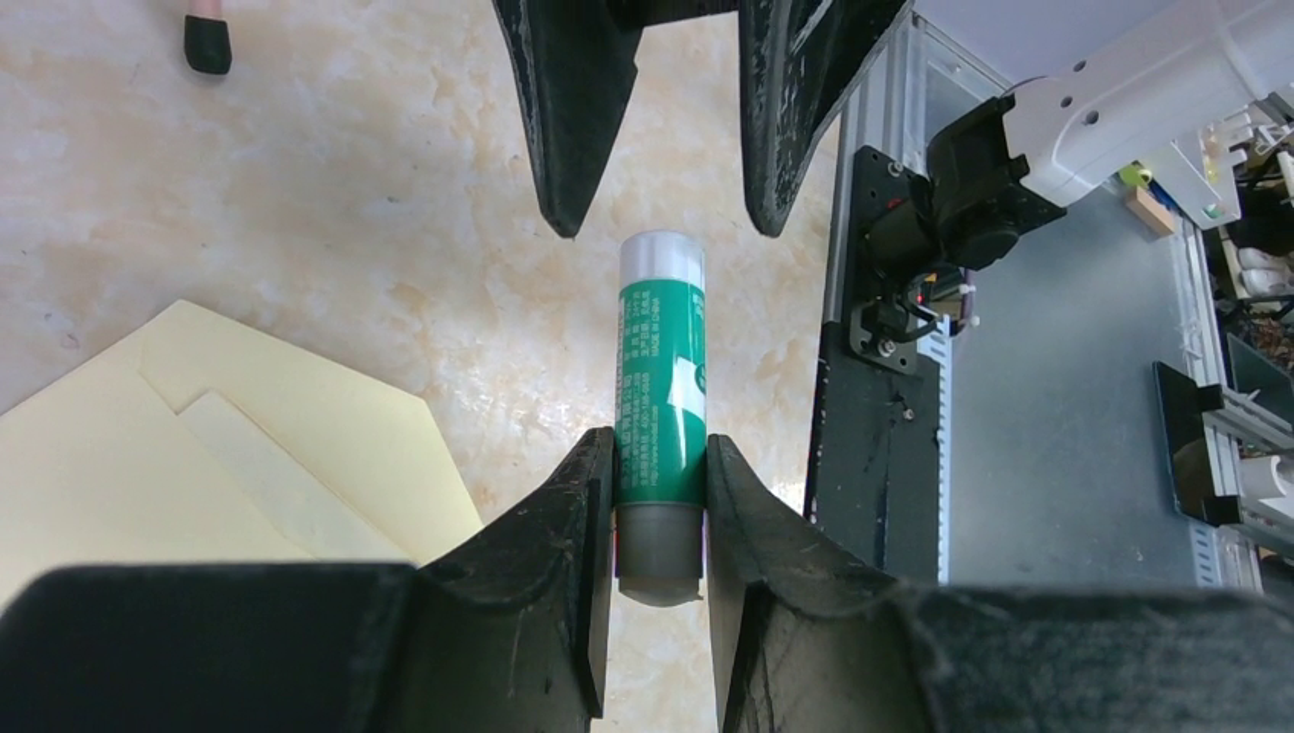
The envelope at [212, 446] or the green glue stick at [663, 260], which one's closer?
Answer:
That would be the green glue stick.
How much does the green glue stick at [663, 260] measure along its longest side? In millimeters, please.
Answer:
About 78 millimeters, I think.
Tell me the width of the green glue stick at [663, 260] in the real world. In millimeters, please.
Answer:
roughly 18 millimeters
